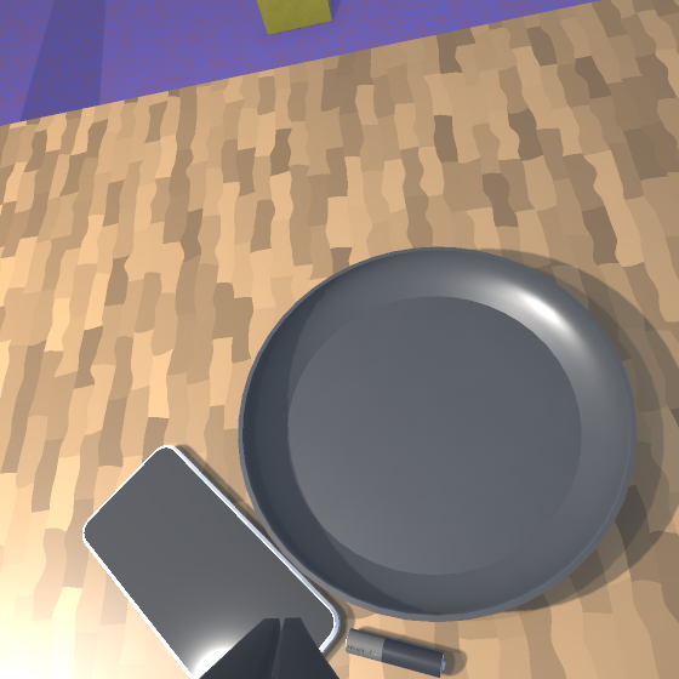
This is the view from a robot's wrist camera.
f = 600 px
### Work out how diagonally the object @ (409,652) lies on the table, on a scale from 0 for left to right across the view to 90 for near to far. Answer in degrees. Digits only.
14

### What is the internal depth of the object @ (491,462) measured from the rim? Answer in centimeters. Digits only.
2.0

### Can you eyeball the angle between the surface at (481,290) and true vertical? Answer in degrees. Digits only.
59

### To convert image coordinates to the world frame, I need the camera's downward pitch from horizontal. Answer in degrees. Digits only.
60

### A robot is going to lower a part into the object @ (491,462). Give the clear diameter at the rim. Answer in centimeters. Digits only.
19.3

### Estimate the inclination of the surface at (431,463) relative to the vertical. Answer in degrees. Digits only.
90

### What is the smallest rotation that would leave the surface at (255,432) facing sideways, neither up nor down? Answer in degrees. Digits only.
40

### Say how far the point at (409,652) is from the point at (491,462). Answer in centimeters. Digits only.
9.7

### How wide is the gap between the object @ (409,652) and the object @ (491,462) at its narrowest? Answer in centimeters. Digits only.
1.6

